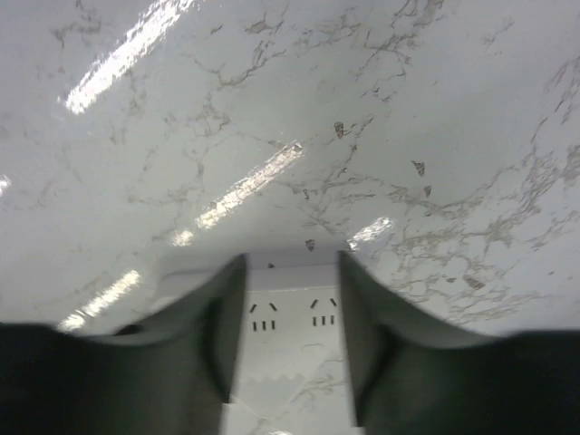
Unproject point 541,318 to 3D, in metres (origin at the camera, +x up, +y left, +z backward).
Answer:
(-0.095, -0.233, -0.333)

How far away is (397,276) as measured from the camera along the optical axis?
0.284m

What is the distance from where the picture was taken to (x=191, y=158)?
0.215m

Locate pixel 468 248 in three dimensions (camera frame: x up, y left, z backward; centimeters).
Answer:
(-2.4, -13.6, -27.8)

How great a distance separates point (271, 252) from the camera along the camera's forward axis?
0.844ft

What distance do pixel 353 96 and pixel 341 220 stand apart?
0.085 meters

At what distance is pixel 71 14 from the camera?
17.1 cm

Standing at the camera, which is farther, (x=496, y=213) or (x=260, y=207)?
(x=496, y=213)

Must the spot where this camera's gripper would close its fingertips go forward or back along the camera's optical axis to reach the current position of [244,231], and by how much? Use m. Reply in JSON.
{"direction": "forward", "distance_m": 0.096}

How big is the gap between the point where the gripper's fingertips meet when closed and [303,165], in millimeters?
93

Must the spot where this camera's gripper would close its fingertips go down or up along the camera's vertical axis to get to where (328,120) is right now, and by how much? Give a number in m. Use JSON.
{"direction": "up", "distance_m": 0.078}

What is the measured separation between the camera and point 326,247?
26.1cm

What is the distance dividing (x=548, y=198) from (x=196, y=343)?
285mm

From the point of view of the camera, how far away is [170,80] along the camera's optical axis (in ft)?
0.629

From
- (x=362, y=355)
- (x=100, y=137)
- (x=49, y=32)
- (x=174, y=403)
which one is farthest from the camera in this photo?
(x=100, y=137)

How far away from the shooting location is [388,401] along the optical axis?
2.82 inches

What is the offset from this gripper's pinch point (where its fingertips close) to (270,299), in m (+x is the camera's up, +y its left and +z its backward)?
(-0.036, 0.015, -0.091)

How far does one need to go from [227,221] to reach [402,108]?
13.3 centimetres

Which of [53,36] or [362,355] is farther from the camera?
[53,36]

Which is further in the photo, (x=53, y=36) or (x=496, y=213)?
(x=496, y=213)

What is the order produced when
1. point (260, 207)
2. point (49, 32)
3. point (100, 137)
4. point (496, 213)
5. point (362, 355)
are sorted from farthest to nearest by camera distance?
point (496, 213) > point (260, 207) > point (100, 137) > point (49, 32) > point (362, 355)

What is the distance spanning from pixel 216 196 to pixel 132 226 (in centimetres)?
6.0

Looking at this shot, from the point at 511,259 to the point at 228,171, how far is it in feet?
0.780

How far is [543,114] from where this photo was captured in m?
0.228

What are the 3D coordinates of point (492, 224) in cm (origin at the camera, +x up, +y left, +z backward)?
(-0.4, -15.0, -26.8)

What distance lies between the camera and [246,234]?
0.247 meters

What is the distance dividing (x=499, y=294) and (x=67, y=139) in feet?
1.136
